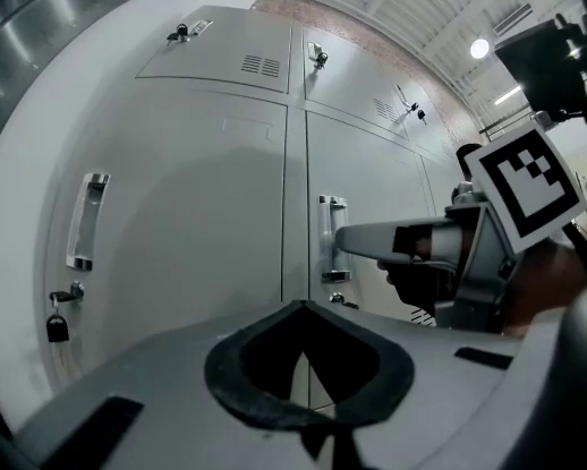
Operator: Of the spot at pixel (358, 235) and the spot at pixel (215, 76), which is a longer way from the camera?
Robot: The spot at pixel (215, 76)
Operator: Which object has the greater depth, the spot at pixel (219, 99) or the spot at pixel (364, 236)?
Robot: The spot at pixel (219, 99)
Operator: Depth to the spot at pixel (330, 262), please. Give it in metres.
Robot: 0.203 metres
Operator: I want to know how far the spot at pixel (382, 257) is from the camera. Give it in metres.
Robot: 0.142 metres
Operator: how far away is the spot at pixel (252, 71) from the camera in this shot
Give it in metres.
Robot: 0.219 metres
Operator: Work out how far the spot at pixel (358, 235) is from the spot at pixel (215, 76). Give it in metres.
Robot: 0.317 metres
